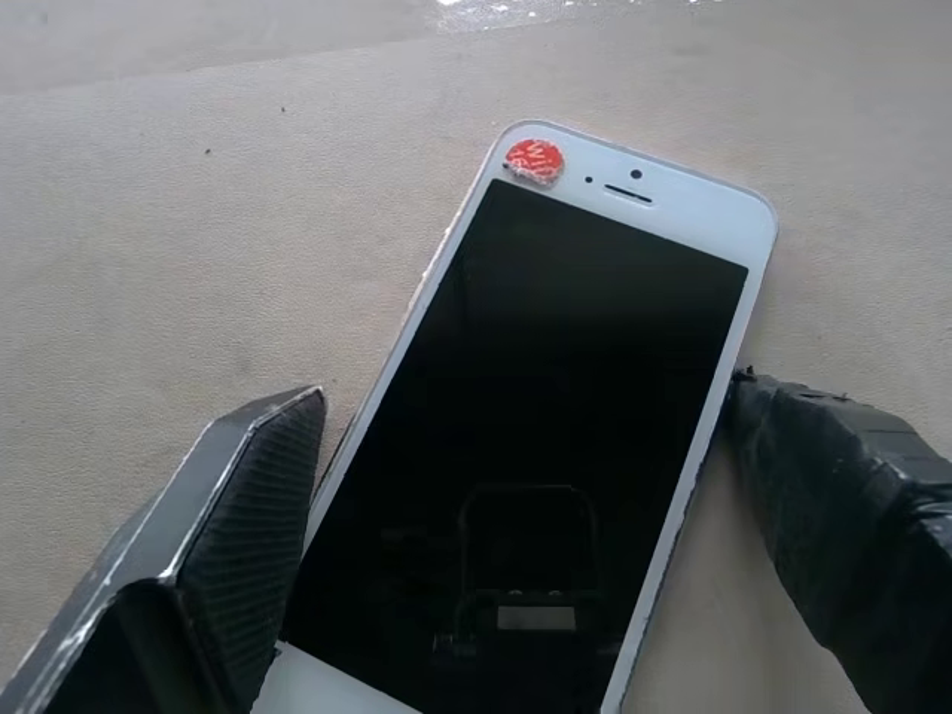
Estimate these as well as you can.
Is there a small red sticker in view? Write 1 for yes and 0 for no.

1

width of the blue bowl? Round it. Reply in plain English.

The camera can't see the blue bowl from here.

